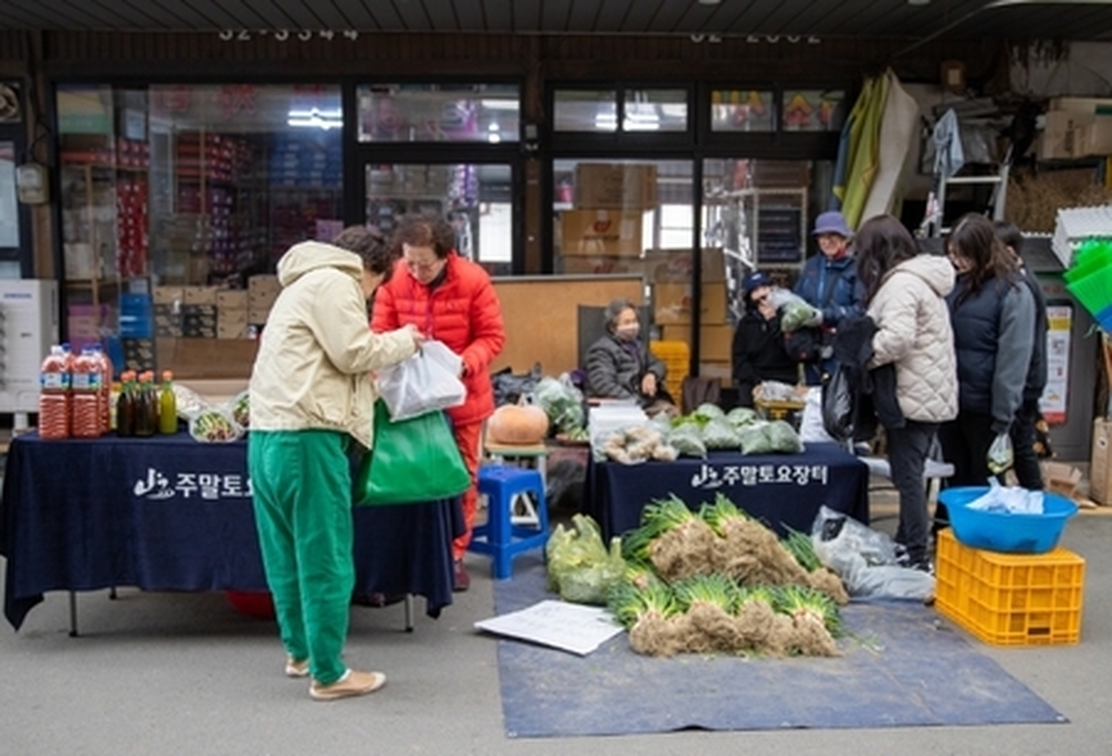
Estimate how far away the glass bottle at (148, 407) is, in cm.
548.4
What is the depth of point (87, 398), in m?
5.355
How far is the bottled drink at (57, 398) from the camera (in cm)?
533.2
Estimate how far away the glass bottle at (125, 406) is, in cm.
545.7
